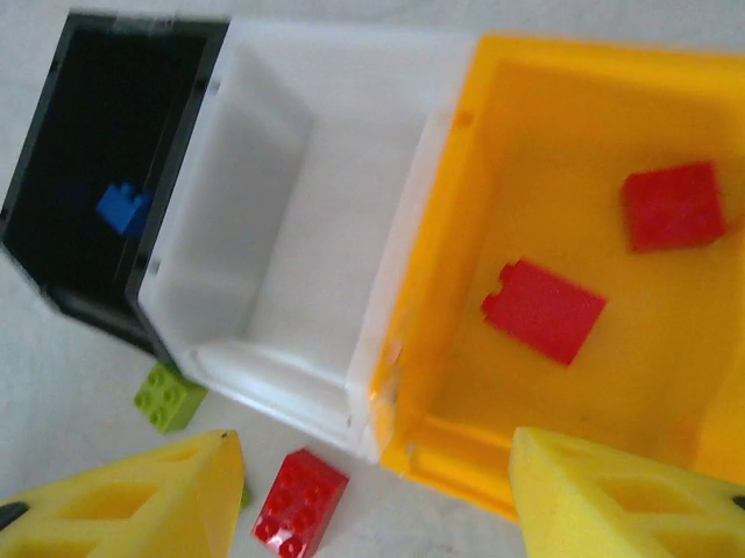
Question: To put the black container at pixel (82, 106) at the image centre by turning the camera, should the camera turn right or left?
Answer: Left

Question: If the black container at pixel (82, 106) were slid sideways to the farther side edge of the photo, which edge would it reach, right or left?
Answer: Right

